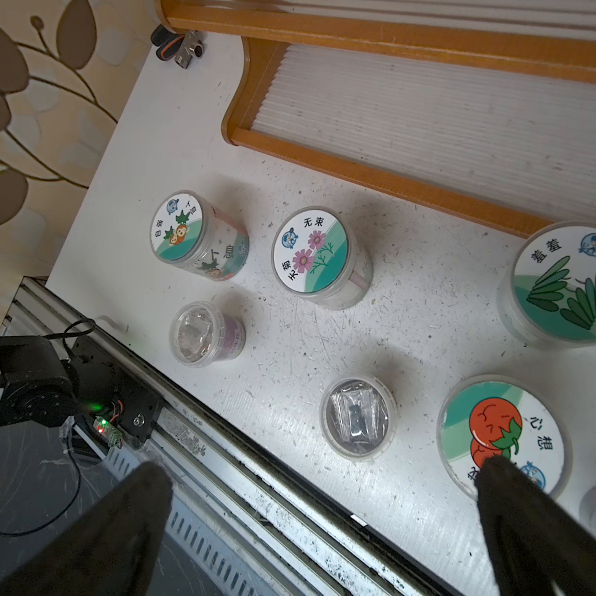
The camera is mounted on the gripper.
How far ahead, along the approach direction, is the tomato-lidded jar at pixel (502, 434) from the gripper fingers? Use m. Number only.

0.103

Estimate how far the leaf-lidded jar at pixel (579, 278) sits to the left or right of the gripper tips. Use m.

right: 0.181

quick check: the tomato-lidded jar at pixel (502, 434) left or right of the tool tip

right

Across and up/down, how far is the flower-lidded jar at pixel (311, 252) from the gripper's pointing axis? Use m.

left: 0.006 and down: 0.021

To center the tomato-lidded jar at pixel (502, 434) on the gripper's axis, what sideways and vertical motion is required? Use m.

right: 0.127 and down: 0.096

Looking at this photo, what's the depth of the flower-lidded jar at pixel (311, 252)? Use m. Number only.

0.312

